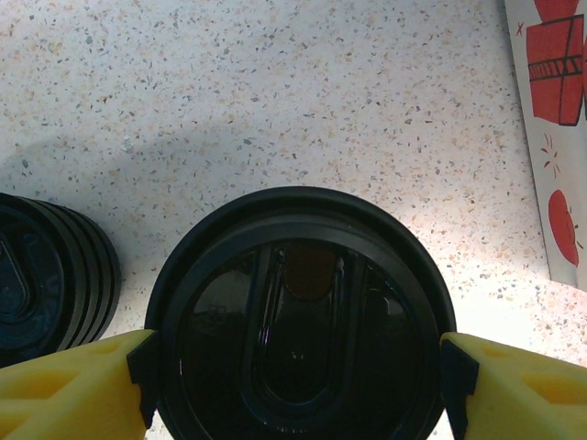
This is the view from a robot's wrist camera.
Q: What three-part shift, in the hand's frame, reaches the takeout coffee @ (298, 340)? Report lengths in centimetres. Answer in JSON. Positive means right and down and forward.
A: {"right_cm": 0.0, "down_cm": -0.3, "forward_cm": 0.0}
